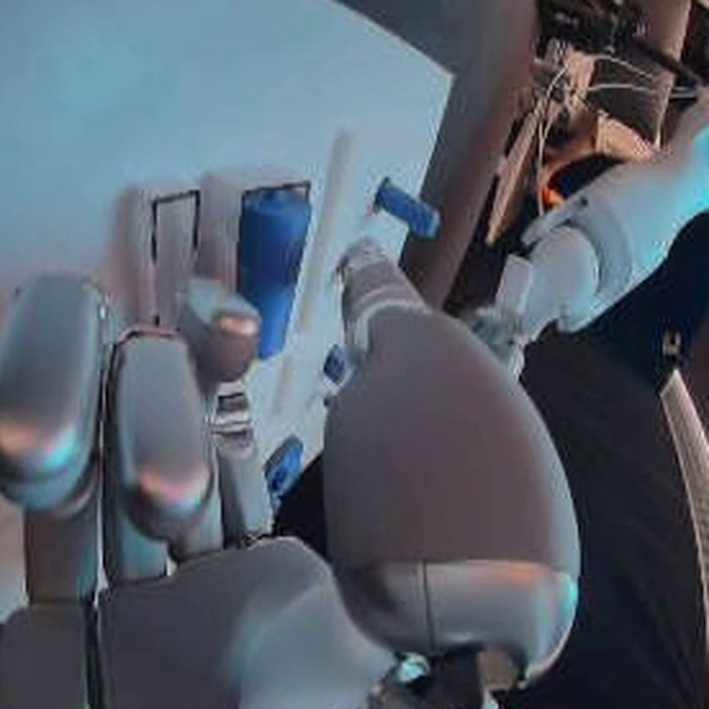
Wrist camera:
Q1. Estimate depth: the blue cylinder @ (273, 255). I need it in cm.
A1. ~13.1 centimetres

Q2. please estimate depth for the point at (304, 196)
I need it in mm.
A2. ~144 millimetres

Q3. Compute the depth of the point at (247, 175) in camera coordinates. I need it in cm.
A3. ~13.7 centimetres

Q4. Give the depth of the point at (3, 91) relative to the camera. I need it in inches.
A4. ~1.8 inches

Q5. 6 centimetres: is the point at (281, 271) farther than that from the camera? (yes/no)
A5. yes

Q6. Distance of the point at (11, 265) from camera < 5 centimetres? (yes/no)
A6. no

